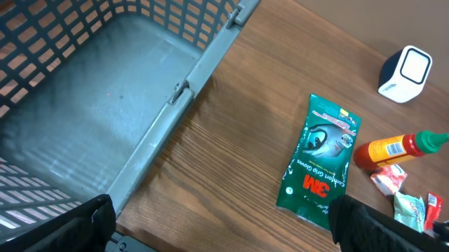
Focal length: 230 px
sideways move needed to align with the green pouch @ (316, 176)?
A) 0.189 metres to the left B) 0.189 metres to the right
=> B
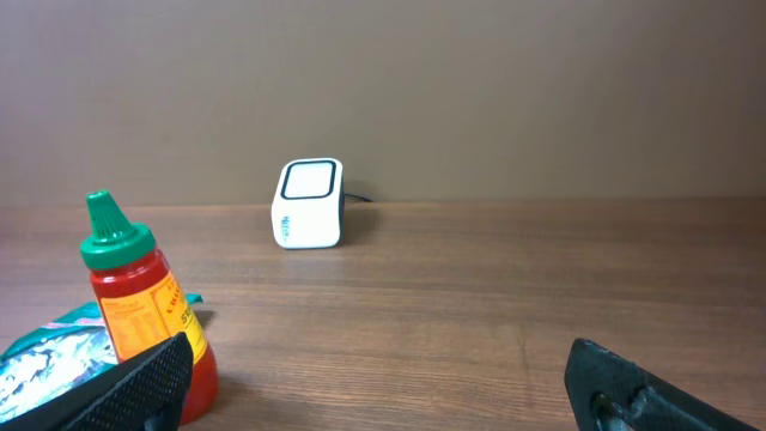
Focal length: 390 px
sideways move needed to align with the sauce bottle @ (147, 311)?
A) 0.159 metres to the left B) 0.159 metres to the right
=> A
